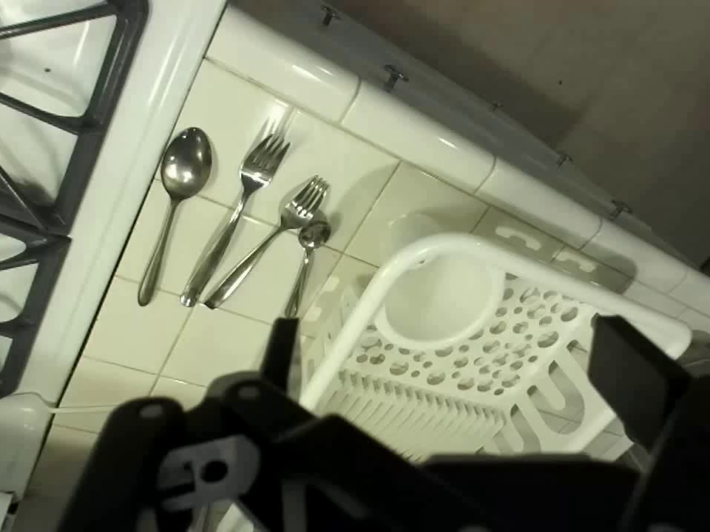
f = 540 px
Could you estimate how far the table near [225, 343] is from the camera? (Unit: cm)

It's 59.2 centimeters away.

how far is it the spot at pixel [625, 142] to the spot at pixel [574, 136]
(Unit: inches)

approx 6.2 inches

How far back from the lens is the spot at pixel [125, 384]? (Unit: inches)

The camera is 23.6 inches from the spot at pixel [125, 384].

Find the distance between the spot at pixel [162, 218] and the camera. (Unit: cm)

I'd estimate 49.8 centimeters.

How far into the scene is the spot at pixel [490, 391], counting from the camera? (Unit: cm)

Estimated at 68.8 centimeters.

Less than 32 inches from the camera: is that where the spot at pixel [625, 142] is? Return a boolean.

false

